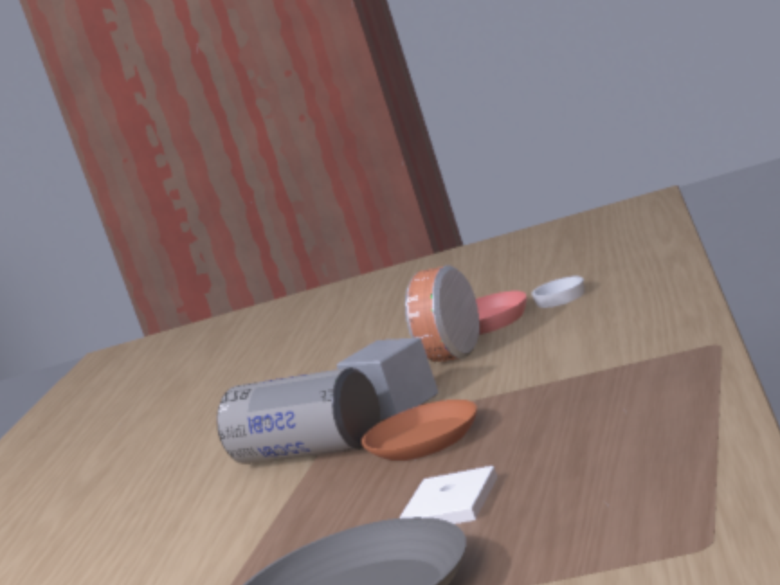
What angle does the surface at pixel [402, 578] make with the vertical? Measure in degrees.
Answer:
90
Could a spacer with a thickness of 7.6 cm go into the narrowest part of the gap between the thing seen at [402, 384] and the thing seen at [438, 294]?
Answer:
no
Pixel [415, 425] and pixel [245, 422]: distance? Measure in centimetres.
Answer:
13.7
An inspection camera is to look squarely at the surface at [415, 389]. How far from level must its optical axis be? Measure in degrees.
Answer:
0
